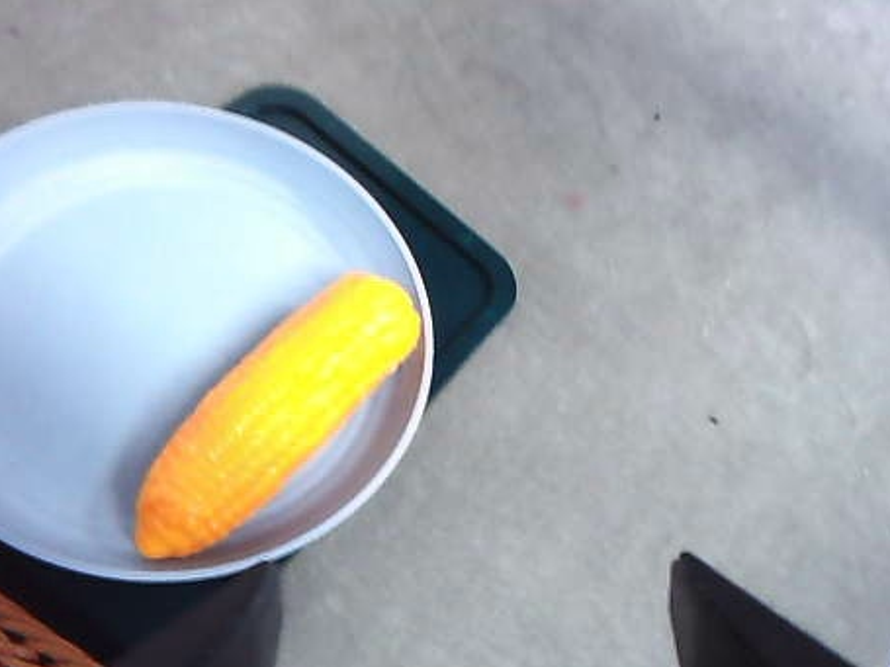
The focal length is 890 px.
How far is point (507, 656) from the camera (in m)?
0.357
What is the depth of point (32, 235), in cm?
36.8
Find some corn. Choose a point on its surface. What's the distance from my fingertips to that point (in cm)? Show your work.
Where the fingertips would meet: pixel (485, 582), depth ≈ 12.3 cm
Corn: pixel (270, 415), depth ≈ 32.7 cm
Ahead = object depth - fingertip depth = 32.7 - 12.3 = 20.4 cm
Right of the fingertips ≈ -7.7 cm
Down from the fingertips ≈ -1.2 cm
Straight-line distance = √(ahead² + right² + down²) = √(20.4² + (-7.7)² + (-1.2)²) = 21.8 cm
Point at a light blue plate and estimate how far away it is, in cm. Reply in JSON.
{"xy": [87, 270], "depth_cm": 36.8}
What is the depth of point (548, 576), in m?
0.376
